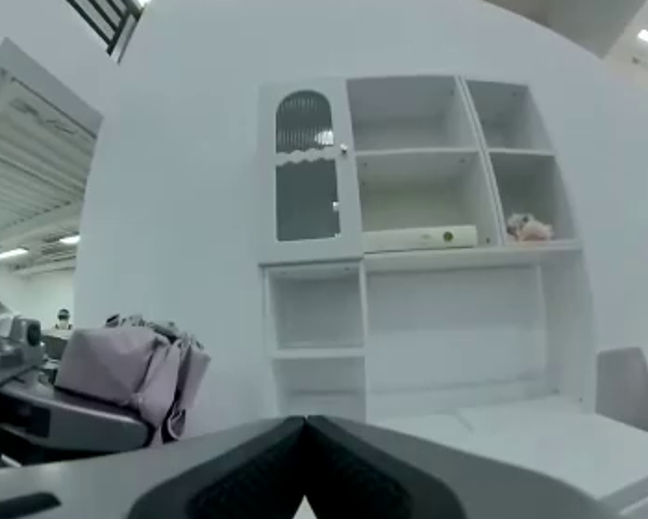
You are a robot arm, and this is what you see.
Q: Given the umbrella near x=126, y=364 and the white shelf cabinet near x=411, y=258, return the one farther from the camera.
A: The white shelf cabinet
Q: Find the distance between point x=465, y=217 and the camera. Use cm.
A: 90.2 centimeters
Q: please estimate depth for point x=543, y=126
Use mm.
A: 780 millimeters
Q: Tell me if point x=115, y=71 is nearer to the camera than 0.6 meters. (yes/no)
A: No
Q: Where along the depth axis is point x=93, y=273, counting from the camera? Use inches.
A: 44.7 inches
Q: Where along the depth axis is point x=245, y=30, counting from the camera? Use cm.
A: 131.7 centimeters
